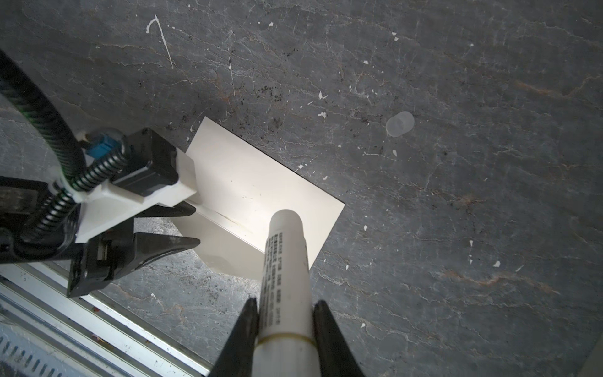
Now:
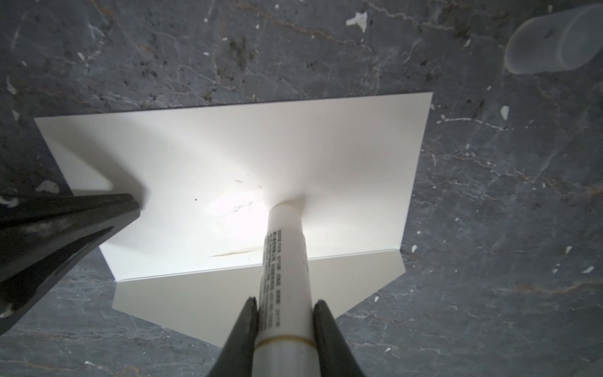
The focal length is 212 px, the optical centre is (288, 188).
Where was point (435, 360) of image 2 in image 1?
[406, 350]
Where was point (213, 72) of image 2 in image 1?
[266, 128]
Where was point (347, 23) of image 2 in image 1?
[318, 115]
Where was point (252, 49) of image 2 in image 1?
[281, 122]
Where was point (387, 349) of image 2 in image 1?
[362, 324]
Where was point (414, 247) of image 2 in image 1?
[365, 227]
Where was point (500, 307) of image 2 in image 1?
[442, 292]
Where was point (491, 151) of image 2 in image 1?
[394, 171]
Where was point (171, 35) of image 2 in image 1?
[253, 116]
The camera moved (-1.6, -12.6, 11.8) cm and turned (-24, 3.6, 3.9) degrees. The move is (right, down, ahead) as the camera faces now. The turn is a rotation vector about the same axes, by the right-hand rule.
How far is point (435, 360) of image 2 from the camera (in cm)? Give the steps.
Same point in image 1: (406, 350)
Lens distortion: small, but non-square pixels can throw off triangulation
Depth by eye ≈ 24.4 cm
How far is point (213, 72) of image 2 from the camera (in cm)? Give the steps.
Same point in image 1: (266, 128)
Lens distortion: small, but non-square pixels can throw off triangulation
Depth by eye ≈ 11.2 cm
